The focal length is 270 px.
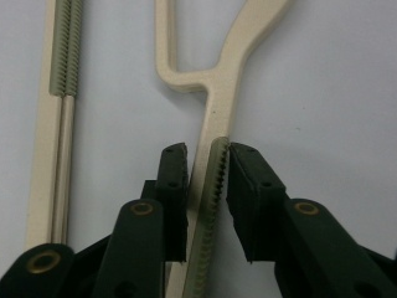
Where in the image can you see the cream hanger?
(219, 80)

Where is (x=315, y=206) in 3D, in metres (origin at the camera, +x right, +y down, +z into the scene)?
(0.030, 0.015, 0.070)

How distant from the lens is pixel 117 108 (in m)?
0.131

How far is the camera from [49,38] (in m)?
0.135

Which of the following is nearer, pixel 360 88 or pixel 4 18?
pixel 360 88

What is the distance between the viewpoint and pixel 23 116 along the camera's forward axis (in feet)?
0.459

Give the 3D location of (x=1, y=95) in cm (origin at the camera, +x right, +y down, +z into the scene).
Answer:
(-11.0, -3.0, 14.4)

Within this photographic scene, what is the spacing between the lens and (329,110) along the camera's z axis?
0.378 feet

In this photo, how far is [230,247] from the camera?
104 millimetres

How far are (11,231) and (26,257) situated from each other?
0.097m

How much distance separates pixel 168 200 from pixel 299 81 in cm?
8.2

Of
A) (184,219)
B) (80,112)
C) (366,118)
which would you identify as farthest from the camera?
(80,112)

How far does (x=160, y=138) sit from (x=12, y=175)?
3.21 inches

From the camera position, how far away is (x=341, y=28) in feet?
0.393

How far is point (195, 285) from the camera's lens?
0.090 metres

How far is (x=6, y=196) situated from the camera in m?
0.134

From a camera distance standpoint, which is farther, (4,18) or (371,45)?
(4,18)

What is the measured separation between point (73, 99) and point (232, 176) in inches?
3.67
